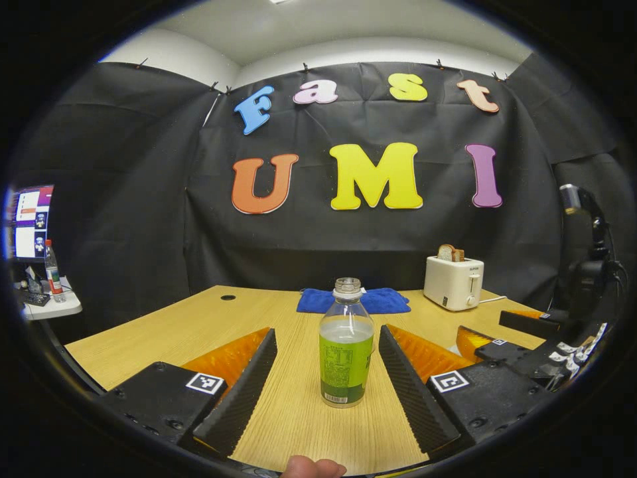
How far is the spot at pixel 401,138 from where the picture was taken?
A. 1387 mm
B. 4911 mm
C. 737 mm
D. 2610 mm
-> C
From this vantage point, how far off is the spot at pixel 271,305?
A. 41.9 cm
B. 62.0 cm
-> B
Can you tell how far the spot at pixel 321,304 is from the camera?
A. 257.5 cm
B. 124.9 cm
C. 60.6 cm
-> C
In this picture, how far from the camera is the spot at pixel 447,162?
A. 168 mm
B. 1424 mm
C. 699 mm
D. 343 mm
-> C
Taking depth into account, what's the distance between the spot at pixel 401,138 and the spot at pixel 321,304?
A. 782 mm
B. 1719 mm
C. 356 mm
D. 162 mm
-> A
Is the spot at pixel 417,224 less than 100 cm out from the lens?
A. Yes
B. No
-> A
